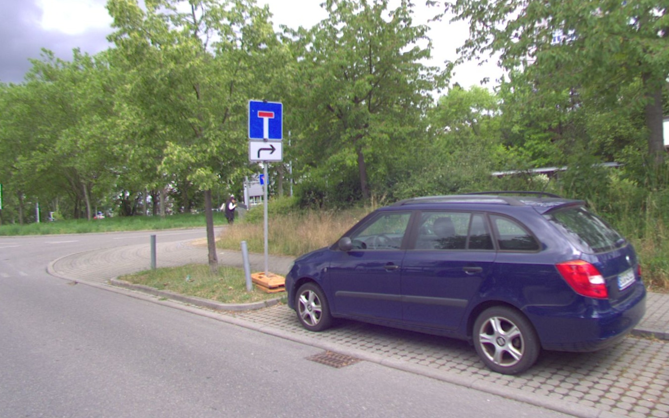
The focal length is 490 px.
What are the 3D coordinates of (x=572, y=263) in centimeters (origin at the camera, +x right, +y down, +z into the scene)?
(188, 42, 376)

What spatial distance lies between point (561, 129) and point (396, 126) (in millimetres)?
52016

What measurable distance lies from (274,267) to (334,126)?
4.42 meters

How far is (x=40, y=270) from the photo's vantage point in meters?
14.7

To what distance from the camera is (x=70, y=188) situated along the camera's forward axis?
7027 centimetres

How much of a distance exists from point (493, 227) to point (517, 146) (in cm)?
5234

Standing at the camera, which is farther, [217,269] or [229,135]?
[217,269]

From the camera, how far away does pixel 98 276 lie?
12267mm

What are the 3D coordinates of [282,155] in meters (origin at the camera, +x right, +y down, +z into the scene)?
(-0.84, -0.86, 8.18)

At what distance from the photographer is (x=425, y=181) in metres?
11.4

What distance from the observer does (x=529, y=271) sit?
3.93m

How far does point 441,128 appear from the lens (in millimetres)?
13279

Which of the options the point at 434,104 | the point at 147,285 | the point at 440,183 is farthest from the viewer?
the point at 434,104

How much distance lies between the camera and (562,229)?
3.98m

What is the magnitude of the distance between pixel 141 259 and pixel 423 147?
868 cm

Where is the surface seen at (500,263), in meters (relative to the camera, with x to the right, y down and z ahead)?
(1.43, 0.45, 4.12)

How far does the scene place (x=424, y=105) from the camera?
12684 millimetres

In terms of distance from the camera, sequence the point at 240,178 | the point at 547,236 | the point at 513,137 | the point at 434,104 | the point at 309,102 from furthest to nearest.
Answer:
1. the point at 513,137
2. the point at 434,104
3. the point at 309,102
4. the point at 240,178
5. the point at 547,236

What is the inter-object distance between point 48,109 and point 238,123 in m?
40.2

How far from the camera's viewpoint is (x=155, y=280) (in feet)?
32.8

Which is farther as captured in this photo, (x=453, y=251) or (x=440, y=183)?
(x=440, y=183)

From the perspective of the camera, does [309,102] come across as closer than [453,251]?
No

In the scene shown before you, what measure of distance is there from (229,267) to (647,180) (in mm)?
8669
